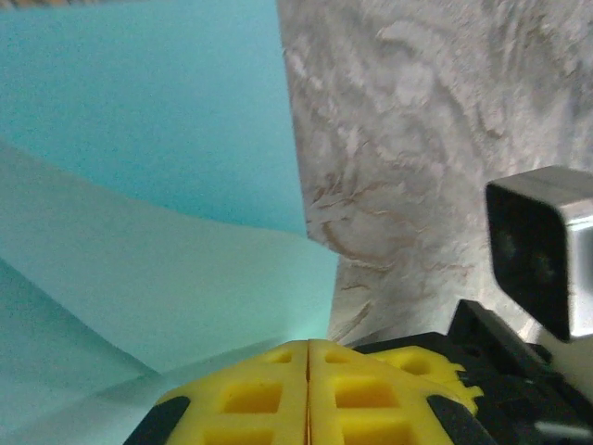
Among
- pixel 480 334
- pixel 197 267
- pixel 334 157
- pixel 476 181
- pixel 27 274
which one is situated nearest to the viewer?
pixel 27 274

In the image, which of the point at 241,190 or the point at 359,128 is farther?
the point at 359,128

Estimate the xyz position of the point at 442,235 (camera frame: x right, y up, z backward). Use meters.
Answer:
(0.069, -0.006, -0.178)

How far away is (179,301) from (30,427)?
3.7cm

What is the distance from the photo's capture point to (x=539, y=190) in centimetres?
10.4

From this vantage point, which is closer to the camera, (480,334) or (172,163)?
(172,163)

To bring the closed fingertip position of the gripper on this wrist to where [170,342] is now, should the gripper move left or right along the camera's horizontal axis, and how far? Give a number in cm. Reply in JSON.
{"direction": "left", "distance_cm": 3.3}

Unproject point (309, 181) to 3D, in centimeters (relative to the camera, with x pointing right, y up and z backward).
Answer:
(0.3, 1.2, -10.7)

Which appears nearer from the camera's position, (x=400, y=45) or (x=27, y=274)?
(x=27, y=274)

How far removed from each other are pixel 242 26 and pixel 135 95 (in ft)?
0.094

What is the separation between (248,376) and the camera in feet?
0.234

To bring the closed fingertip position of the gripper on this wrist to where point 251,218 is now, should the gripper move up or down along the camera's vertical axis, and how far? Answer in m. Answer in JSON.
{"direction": "up", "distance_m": 0.036}

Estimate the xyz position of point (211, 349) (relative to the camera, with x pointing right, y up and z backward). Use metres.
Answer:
(-0.024, -0.034, -0.097)

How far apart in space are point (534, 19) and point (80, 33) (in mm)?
210

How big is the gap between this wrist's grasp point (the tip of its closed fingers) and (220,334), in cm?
2.4

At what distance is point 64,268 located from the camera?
0.067m

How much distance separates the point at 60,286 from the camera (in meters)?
0.067

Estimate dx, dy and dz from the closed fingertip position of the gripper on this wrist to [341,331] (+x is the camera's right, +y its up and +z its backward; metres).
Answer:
(0.014, -0.007, -0.048)

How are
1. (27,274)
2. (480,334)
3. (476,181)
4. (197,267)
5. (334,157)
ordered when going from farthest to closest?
(476,181) → (480,334) → (334,157) → (197,267) → (27,274)

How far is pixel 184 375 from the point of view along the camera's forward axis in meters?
0.094

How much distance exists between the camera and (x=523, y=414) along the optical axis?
100 mm

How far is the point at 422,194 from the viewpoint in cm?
15.4

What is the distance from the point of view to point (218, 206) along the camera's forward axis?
0.289 ft

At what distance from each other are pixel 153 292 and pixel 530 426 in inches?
4.06

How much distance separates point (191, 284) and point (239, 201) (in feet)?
0.076

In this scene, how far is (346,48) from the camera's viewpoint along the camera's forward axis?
10.2 centimetres

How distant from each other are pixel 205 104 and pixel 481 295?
0.233 m
